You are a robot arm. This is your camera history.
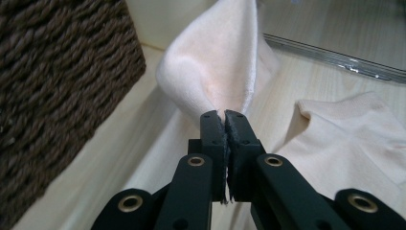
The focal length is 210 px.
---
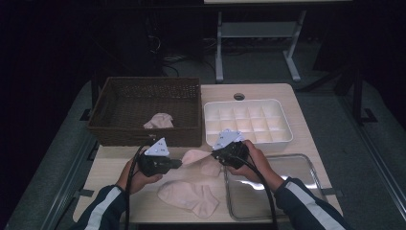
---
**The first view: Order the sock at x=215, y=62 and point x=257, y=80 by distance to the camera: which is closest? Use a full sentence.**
Of the two, the sock at x=215, y=62 and point x=257, y=80, the one nearest the camera is the sock at x=215, y=62.

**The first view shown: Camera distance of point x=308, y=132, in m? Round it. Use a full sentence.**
The estimated depth of point x=308, y=132 from the camera is 0.17 metres.

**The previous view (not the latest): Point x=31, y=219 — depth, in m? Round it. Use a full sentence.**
Measured from the camera, point x=31, y=219 is 0.14 metres away.

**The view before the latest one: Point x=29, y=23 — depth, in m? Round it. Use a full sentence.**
Judging by eye, point x=29, y=23 is 0.10 metres from the camera.

